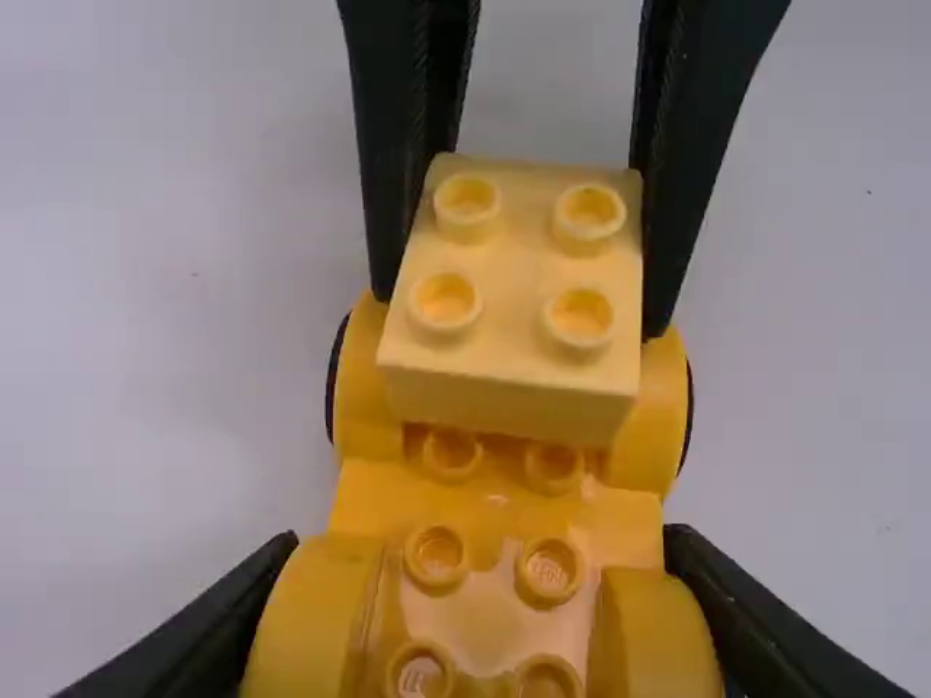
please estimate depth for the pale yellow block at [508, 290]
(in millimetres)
Maybe 76 mm.
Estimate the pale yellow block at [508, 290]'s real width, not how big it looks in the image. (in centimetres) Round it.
Something like 3 cm.
